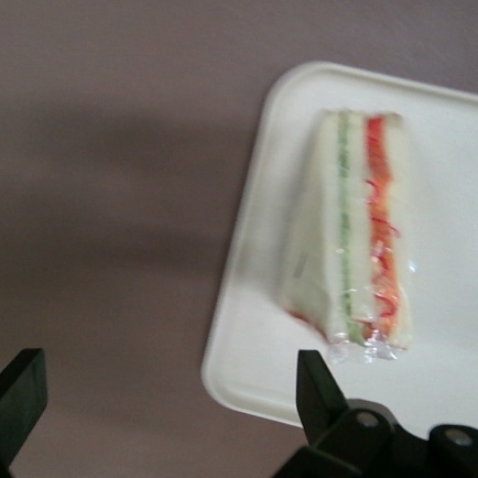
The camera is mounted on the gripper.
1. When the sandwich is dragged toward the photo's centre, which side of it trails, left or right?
Right.
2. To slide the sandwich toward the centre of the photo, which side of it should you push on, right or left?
Right.
